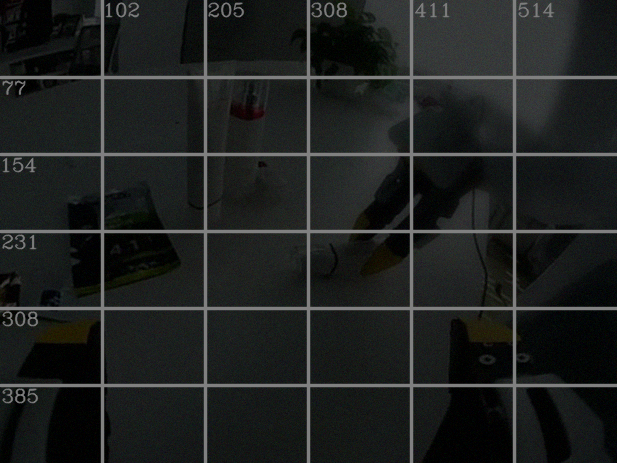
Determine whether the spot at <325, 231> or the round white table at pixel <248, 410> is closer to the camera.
It's the round white table at pixel <248, 410>.
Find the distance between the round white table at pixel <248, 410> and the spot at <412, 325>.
Close to 189 millimetres.
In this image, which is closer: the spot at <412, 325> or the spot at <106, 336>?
The spot at <106, 336>.
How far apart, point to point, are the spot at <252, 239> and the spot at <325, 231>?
~98 millimetres
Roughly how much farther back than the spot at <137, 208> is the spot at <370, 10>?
1586 millimetres farther.
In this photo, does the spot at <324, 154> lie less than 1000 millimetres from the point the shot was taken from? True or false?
true
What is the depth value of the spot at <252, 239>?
Looks like 328 millimetres.
